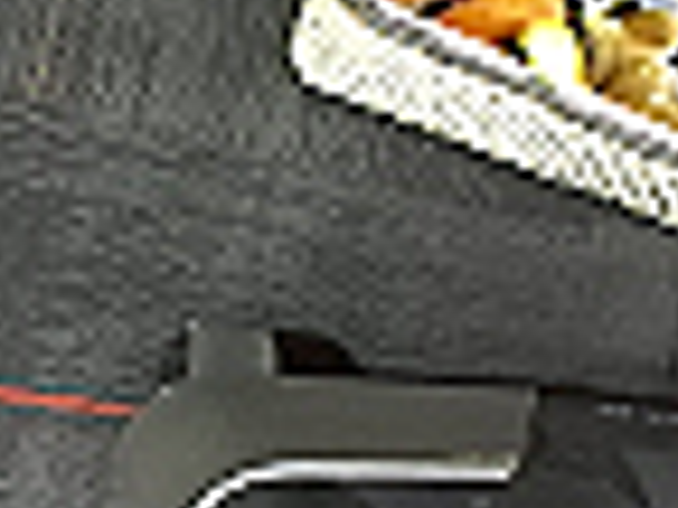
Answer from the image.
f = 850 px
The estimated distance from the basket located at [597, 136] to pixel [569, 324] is 0.216 metres.
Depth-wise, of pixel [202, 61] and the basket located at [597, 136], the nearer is the basket located at [597, 136].
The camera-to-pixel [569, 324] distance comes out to 0.676 metres.
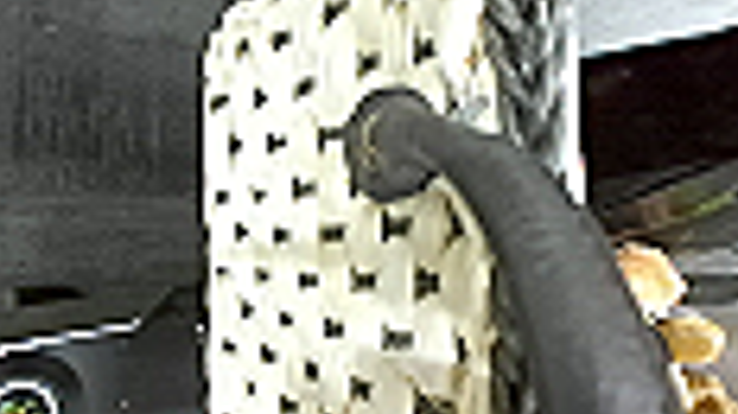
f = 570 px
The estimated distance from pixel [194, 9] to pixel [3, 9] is 0.230 metres.
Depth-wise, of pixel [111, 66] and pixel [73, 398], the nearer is pixel [73, 398].
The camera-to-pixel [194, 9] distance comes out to 0.841 metres.
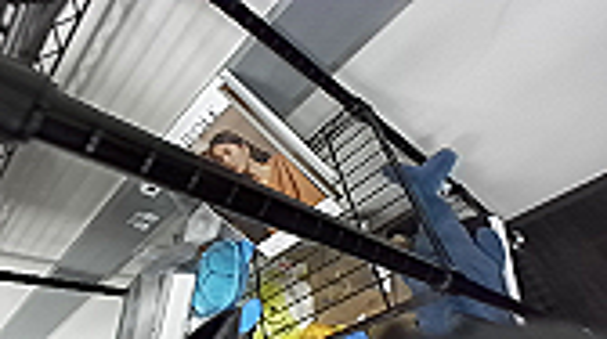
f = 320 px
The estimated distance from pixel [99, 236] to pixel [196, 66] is 0.500 metres.
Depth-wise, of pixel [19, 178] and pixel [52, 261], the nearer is pixel [19, 178].
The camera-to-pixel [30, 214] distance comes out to 0.700 metres.
